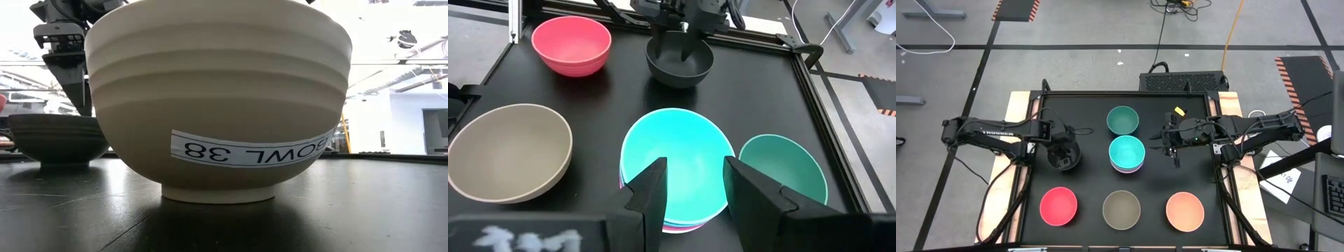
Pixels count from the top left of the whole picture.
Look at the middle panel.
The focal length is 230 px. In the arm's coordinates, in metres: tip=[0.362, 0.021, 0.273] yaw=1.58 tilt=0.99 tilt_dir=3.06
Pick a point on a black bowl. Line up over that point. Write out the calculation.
Black bowl: pixel (690, 70)
Going straight down, the gripper lands at: (655, 248)
Gap right in the image ≈ 0.064 m
Gap up in the image ≈ 0.366 m
Image right, in the arm's axes = (cos(yaw), sin(yaw)) = (cos(1.58), sin(1.58)) = (-0.009, 1.000)
Image up, in the arm's axes = (-sin(yaw), cos(yaw)) = (-1.000, -0.009)
Move = gap right × image right + gap up × image up = 0.064 × (-0.009, 1.000) + 0.366 × (-1.000, -0.009) = (-0.367, 0.061) m
Target = tip + move = (0.362, 0.021) + (-0.367, 0.061) = (-0.005, 0.082) m
Distance to move = √((-0.367)² + 0.061²) = 0.372 m
Lined up before the move (within 0.02 m)? 0.372 ≥ 0.02, so no
